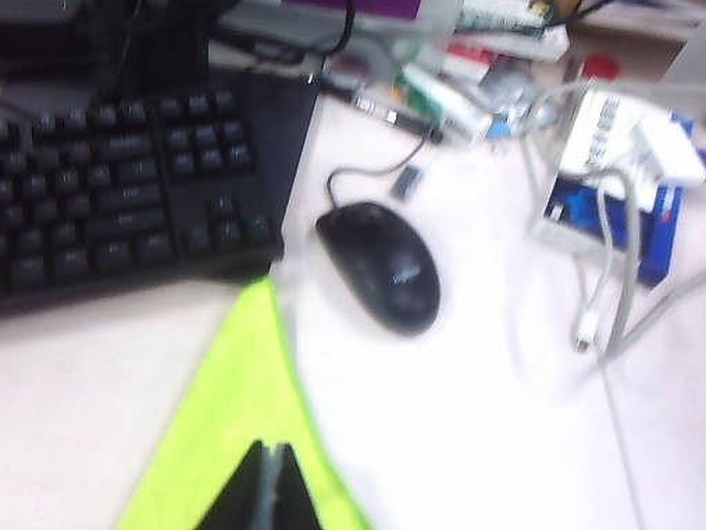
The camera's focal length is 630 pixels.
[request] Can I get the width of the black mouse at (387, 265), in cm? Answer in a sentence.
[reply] To fit around the black mouse at (387, 265), the fingers should spread 6 centimetres.
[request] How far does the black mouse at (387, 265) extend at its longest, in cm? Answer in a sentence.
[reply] From one end to the other, the black mouse at (387, 265) is roughly 10 centimetres.
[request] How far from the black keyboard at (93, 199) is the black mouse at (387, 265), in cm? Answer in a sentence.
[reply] Measured point to point, the black mouse at (387, 265) and the black keyboard at (93, 199) are 19 centimetres apart.
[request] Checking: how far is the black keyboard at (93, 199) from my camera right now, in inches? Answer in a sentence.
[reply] The black keyboard at (93, 199) sits 16 inches from the camera.
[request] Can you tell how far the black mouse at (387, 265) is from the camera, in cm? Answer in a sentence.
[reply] The black mouse at (387, 265) is at a depth of 41 centimetres.
